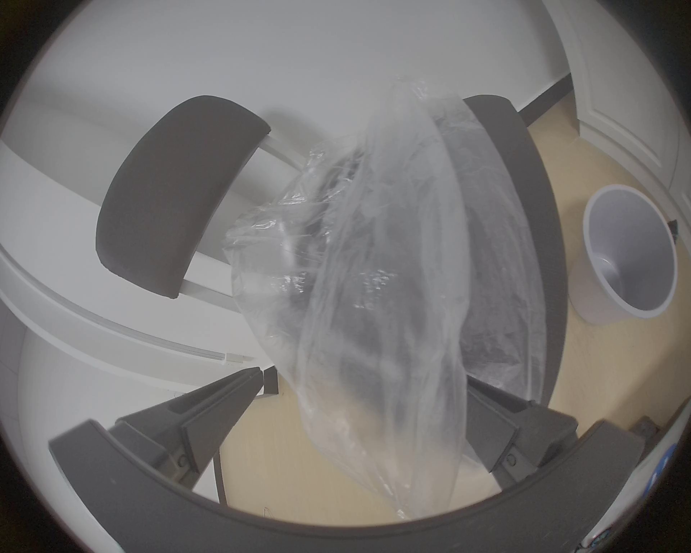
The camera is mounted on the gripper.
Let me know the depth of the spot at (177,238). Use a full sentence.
The spot at (177,238) lies at roughly 0.224m from the camera.
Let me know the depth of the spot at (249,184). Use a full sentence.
The spot at (249,184) lies at roughly 0.496m from the camera.
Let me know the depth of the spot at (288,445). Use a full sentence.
The spot at (288,445) lies at roughly 0.736m from the camera.
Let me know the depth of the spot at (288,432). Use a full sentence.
The spot at (288,432) lies at roughly 0.784m from the camera.
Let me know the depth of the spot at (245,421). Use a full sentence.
The spot at (245,421) lies at roughly 1.099m from the camera.
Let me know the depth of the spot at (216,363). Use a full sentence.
The spot at (216,363) lies at roughly 0.751m from the camera.
